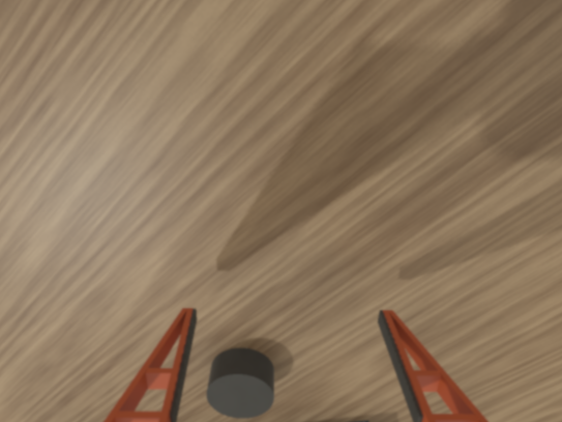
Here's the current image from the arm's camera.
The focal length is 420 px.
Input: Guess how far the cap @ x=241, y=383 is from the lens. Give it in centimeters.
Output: Around 16.5 cm.
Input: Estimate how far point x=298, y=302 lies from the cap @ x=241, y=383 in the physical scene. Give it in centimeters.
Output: Just about 4.0 cm.
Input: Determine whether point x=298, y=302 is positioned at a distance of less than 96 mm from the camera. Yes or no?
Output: No.
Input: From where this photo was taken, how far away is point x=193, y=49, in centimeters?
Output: It's roughly 11.6 cm from the lens.
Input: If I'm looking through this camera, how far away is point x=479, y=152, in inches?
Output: Depth: 5.2 in.
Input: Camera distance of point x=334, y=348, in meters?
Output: It's 0.174 m away.
